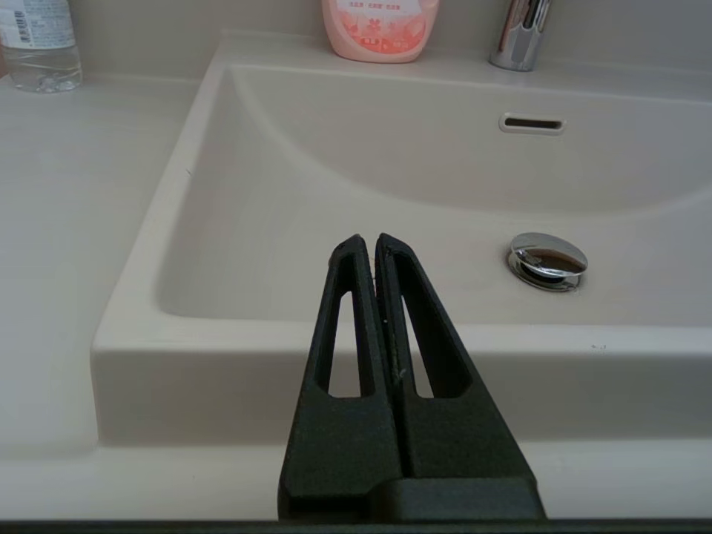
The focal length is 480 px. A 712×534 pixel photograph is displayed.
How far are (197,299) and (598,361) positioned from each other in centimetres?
17.1

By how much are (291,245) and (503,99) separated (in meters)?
0.262

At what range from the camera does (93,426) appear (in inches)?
7.75

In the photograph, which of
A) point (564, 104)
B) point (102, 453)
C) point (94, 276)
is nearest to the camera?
point (102, 453)

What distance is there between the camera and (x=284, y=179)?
0.436m

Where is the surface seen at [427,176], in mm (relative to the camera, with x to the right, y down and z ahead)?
(71, -91, 492)

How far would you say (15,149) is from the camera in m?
0.369

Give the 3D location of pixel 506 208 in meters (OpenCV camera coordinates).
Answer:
(0.157, -0.061, 0.516)

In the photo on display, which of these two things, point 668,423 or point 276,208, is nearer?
point 668,423

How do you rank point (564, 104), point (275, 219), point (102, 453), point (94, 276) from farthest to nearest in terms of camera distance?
point (564, 104) → point (275, 219) → point (94, 276) → point (102, 453)

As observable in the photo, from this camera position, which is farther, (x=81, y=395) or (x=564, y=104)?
(x=564, y=104)

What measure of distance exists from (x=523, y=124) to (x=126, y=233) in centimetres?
38.3

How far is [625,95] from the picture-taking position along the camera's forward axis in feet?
1.623

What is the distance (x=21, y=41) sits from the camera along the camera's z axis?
16.87 inches

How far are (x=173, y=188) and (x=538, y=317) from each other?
29.9cm

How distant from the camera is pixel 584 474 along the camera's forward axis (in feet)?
0.651

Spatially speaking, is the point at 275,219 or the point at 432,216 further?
the point at 432,216

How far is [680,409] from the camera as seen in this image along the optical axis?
0.204 meters

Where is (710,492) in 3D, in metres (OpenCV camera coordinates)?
(0.141, 0.090, 0.199)

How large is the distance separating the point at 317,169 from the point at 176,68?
0.213 meters

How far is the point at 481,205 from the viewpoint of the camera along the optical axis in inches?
20.13

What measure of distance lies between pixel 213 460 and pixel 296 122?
1.107 feet

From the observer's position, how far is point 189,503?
0.575ft
